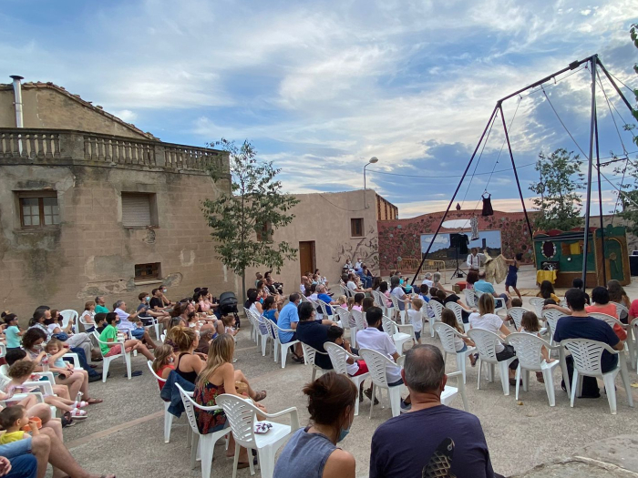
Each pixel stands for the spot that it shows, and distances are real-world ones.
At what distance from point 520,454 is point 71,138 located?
13654 mm

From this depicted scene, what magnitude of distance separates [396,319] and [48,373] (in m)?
7.20

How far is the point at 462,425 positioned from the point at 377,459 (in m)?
0.41

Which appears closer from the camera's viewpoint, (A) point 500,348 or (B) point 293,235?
(A) point 500,348

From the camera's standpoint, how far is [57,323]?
9.87 meters

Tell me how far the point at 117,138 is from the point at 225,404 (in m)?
12.3

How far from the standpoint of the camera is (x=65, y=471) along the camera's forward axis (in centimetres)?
424

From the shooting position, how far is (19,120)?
1746 centimetres

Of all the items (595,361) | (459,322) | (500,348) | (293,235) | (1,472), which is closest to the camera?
(1,472)

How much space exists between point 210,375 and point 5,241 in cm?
1133

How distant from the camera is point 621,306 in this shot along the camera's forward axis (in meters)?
6.68

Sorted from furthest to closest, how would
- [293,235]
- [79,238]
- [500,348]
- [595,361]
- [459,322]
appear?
1. [293,235]
2. [79,238]
3. [459,322]
4. [500,348]
5. [595,361]

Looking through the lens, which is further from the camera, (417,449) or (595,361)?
(595,361)

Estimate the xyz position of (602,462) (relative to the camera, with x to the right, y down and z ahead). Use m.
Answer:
(2.07, 1.63, 3.33)

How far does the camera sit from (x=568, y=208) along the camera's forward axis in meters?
20.8

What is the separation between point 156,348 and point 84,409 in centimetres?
174

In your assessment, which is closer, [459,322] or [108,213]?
[459,322]

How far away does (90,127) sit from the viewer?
19220 millimetres

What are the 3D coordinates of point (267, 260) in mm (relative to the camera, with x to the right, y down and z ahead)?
(-1569, 692, 15261)

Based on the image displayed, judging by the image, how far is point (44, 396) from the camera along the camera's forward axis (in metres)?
5.59

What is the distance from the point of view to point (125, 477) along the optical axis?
14.9 feet

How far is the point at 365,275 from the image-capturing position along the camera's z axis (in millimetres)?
19572

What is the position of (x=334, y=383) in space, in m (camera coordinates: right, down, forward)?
(0.08, 0.68, 2.27)
